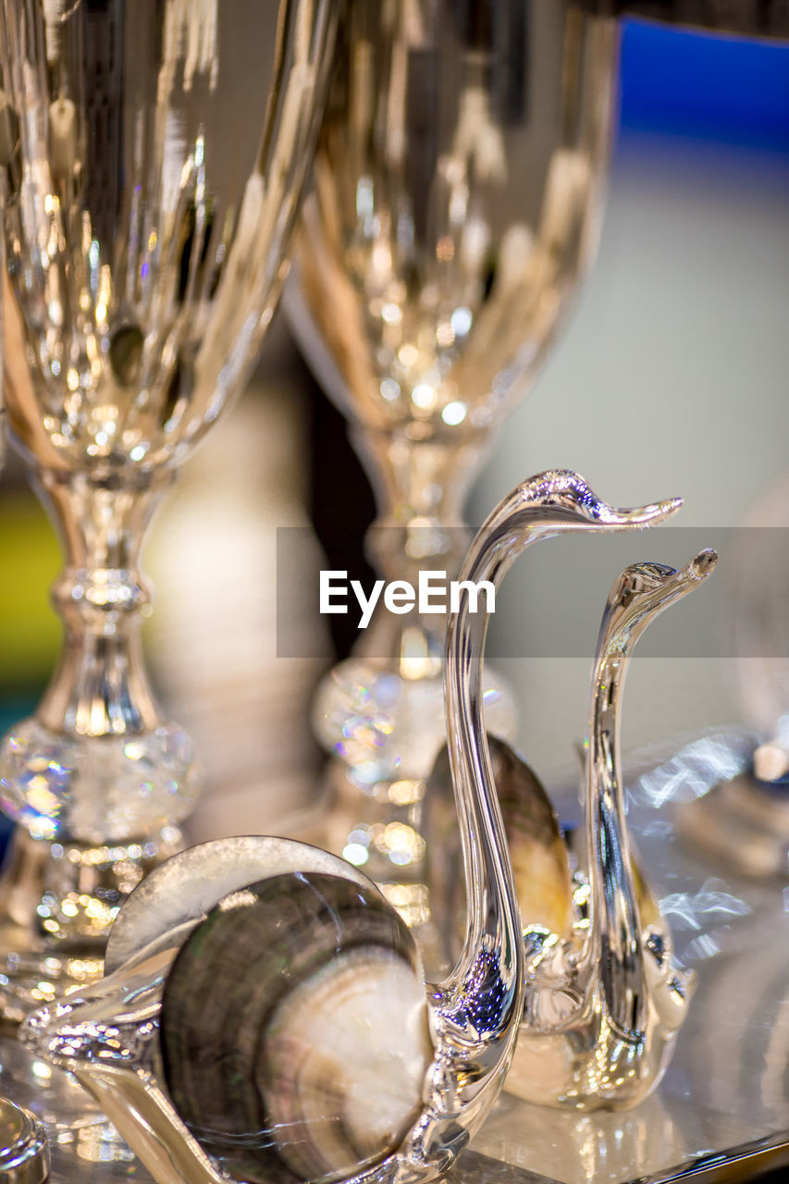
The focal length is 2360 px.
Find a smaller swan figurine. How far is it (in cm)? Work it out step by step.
Position in the image: (593, 910)
Edges: (578, 1104), (625, 570)
Size in pixels = √((625 − 578)² + (1104 − 570)²) = 536 px
Real size ≈ 10.2 cm
Depth = focal length × real size ÷ size in pixels = 2360 × 10.2 ÷ 536 = 44.9 cm
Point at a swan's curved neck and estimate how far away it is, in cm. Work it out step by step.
Position in the image: (469, 749)
Edges: (464, 1039), (540, 474)
Size in pixels = √((540 − 464)² + (1039 − 474)²) = 570 px
Real size ≈ 10.3 cm
Depth = focal length × real size ÷ size in pixels = 2360 × 10.3 ÷ 570 = 42.6 cm
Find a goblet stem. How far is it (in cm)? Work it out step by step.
Position in the image: (400, 663)
Edges: (406, 922), (421, 425)
Size in pixels = √((421 − 406)² + (922 − 425)²) = 497 px
Real size ≈ 12.6 cm
Depth = focal length × real size ÷ size in pixels = 2360 × 12.6 ÷ 497 = 59.8 cm
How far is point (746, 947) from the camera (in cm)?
53.6
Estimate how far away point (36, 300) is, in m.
0.486
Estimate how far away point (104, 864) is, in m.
0.517
